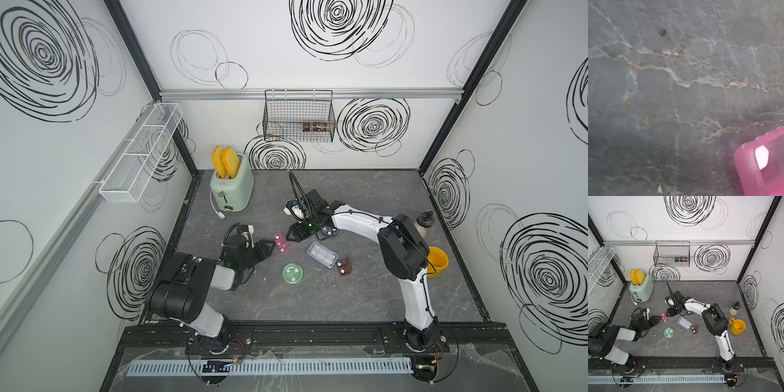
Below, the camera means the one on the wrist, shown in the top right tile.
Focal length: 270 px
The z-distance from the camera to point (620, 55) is 115 millimetres.
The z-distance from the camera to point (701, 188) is 117 millimetres.
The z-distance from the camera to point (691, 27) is 137 millimetres.
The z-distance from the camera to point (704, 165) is 121 millimetres.
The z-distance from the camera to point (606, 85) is 110 millimetres.
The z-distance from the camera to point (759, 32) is 164 millimetres.
